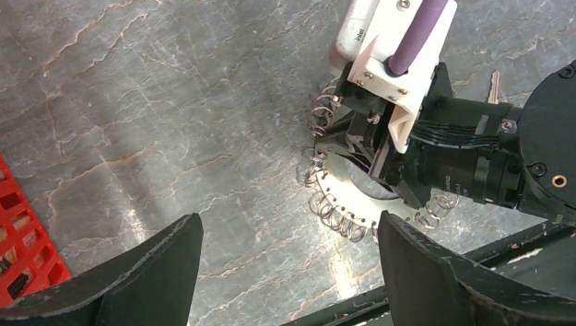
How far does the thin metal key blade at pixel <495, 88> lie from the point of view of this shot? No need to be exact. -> 0.39 metres
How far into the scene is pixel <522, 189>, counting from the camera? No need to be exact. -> 0.20 metres
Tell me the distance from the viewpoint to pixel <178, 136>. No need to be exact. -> 0.32 metres
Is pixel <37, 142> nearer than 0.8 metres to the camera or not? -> yes
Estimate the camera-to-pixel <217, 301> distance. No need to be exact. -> 0.34 metres
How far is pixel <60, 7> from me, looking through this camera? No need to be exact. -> 0.30 metres
